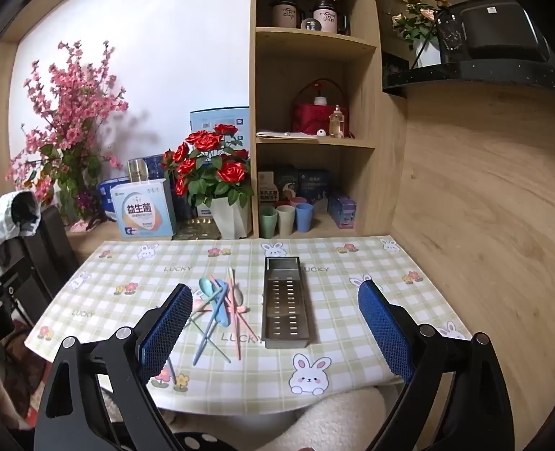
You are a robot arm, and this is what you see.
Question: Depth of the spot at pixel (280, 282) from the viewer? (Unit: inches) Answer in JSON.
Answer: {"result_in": 23.4}

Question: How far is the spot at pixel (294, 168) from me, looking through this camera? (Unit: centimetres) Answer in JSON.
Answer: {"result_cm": 97.2}

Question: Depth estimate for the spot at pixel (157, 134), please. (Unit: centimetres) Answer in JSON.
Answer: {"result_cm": 93.4}

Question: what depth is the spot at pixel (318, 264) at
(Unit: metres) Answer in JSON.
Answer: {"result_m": 0.668}

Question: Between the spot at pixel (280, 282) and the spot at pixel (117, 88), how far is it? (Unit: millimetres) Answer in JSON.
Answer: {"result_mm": 1238}

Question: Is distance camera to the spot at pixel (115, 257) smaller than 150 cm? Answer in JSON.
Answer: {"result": true}

